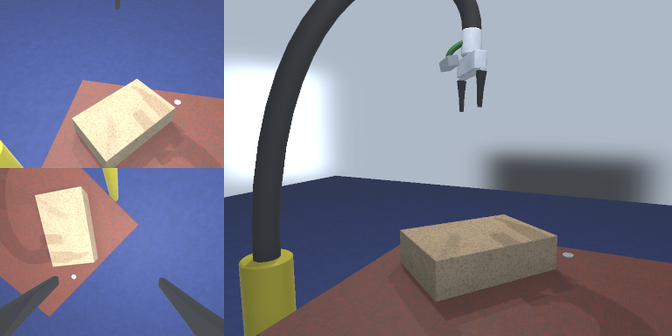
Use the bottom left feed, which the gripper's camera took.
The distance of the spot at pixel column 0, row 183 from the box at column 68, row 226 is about 14.2 inches.
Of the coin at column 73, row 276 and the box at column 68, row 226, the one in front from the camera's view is the box.
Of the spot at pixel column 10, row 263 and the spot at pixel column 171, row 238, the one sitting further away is the spot at pixel column 171, row 238.
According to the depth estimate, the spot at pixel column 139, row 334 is 54.6 inches from the camera.
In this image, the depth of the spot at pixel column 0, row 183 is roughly 15.5 inches.
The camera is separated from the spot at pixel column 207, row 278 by 45.8 inches.
